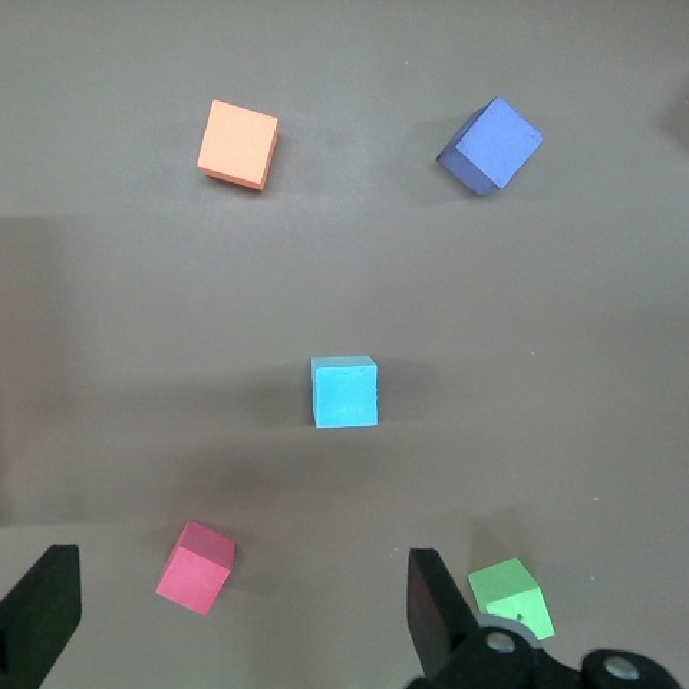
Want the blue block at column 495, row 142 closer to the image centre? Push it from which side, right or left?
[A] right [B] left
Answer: A
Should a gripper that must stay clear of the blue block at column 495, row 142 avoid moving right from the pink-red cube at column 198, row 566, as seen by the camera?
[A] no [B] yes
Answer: B
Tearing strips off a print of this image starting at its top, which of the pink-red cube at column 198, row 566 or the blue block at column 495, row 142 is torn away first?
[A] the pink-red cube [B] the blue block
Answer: B
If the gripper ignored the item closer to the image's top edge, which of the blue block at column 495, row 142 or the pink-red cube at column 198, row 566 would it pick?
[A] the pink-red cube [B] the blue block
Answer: A
